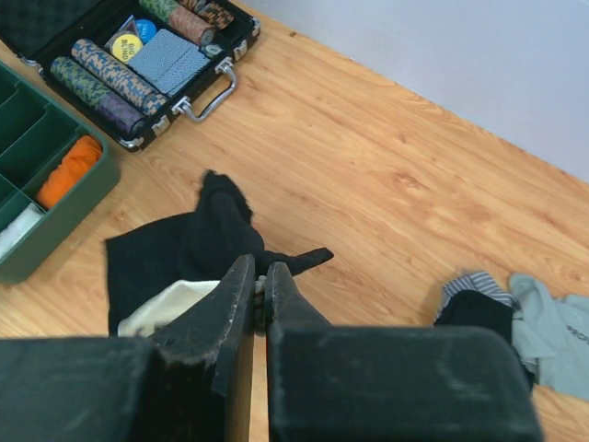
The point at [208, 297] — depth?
Approx. 0.101m
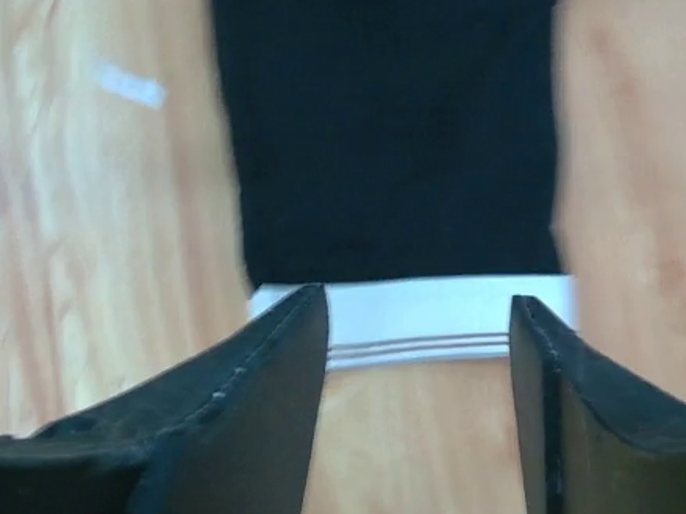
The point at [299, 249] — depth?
Approx. 0.301m
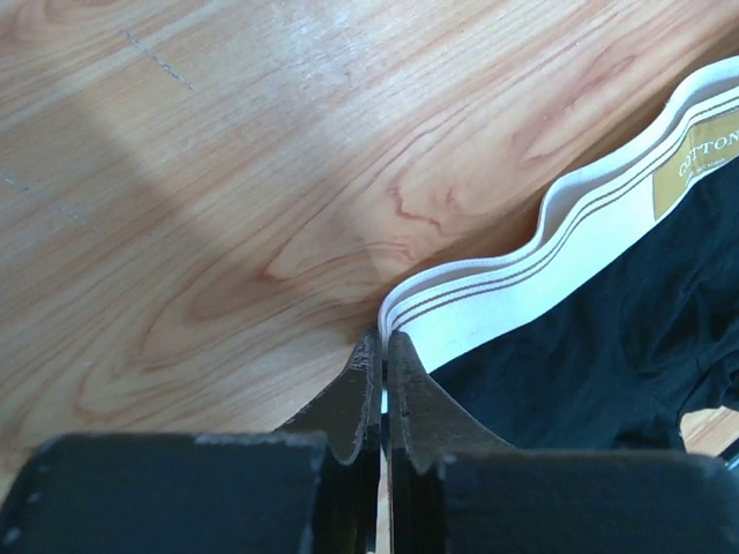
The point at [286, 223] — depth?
Approx. 0.126m
